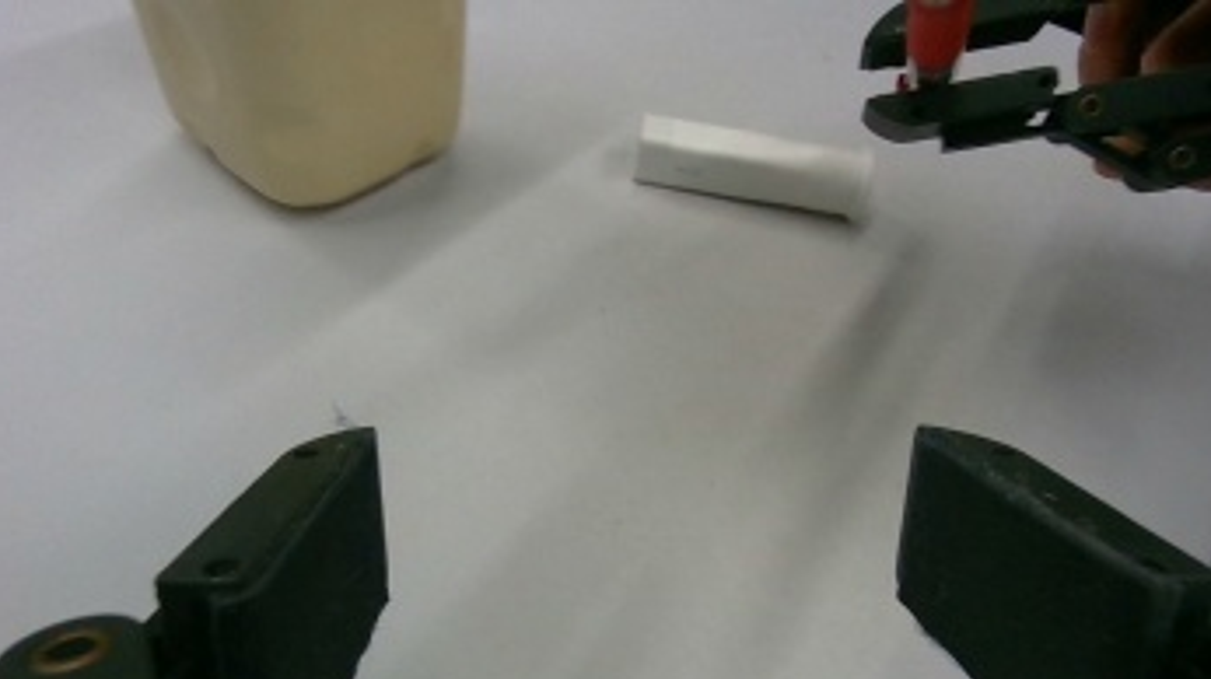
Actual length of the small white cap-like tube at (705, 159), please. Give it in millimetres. I'd say 89 millimetres.
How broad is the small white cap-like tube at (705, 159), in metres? Approximately 0.024 metres.
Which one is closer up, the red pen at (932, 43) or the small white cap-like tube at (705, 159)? The red pen is closer.
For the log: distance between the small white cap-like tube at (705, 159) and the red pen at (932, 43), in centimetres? Around 11.6 centimetres, point to point.
